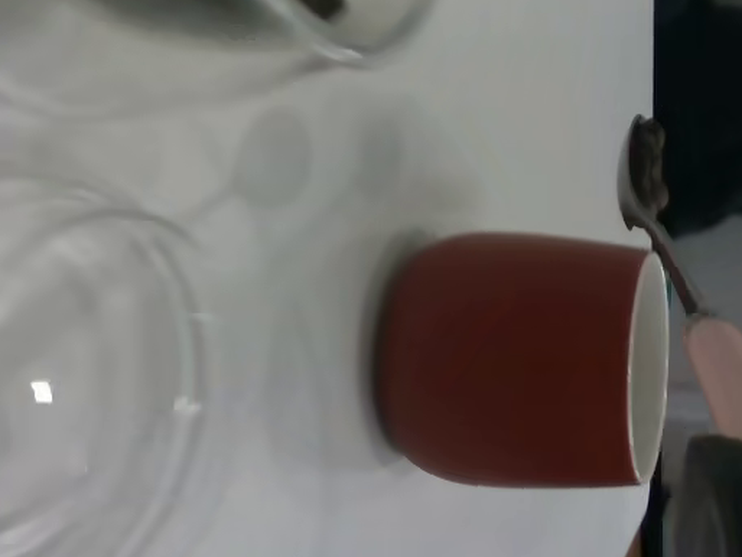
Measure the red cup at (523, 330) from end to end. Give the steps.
Actual size ≈ 8.6 cm
Edge pixels: (514, 485), (529, 236)
Size in pixels = √((529 − 514)² + (485 − 236)²) = 249 px
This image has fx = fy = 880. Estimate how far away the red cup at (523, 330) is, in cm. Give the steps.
Depth = focal length × actual size / size in pixels = 880 × 8.6 / 249 = 30.4 cm
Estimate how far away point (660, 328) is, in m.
0.337
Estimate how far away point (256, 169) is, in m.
0.243
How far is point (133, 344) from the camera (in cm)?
20.1
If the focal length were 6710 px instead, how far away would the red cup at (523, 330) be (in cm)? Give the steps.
Depth = focal length × actual size / size in pixels = 6710 × 8.6 / 249 = 231.8 cm
